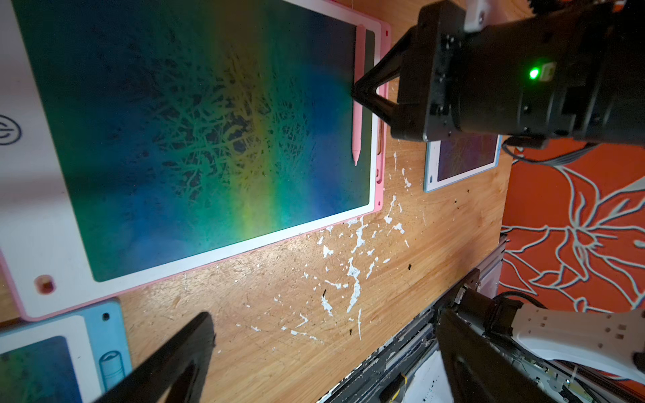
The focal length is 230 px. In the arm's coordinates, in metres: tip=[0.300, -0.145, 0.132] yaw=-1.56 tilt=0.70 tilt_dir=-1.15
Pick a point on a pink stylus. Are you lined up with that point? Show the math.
Pink stylus: pixel (359, 56)
Spot straight below the gripper: (240, 239)
Gap right in the image: about 0.123 m
Gap up in the image: about 0.147 m
Image right, in the arm's axes = (cos(yaw), sin(yaw)) = (cos(-1.56), sin(-1.56)) = (0.011, -1.000)
Image up, in the arm's axes = (-sin(yaw), cos(yaw)) = (1.000, 0.011)
Move = gap right * image right + gap up * image up = 0.123 * (0.011, -1.000) + 0.147 * (1.000, 0.011) = (0.148, -0.121) m
New position = tip + move = (0.300, -0.145) + (0.148, -0.121) = (0.448, -0.266) m
Length of the move = sqrt(0.148^2 + (-0.121)^2) = 0.191 m
Lined up (within 0.02 m)? 0.191 >= 0.02, so no
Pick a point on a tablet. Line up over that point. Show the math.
Tablet: pixel (175, 111)
Spot straight below the gripper: (240, 239)
Gap right in the image: about -0.033 m
Gap up in the image: about 0.088 m
Image right, in the arm's axes = (cos(yaw), sin(yaw)) = (cos(-1.56), sin(-1.56)) = (0.011, -1.000)
Image up, in the arm's axes = (-sin(yaw), cos(yaw)) = (1.000, 0.011)
Move = gap right * image right + gap up * image up = -0.033 * (0.011, -1.000) + 0.088 * (1.000, 0.011) = (0.088, 0.034) m
New position = tip + move = (0.300, -0.145) + (0.088, 0.034) = (0.388, -0.111) m
Length of the move = sqrt(0.088^2 + 0.034^2) = 0.094 m
Lined up to begin with (within 0.02 m)? 0.094 >= 0.02, so no
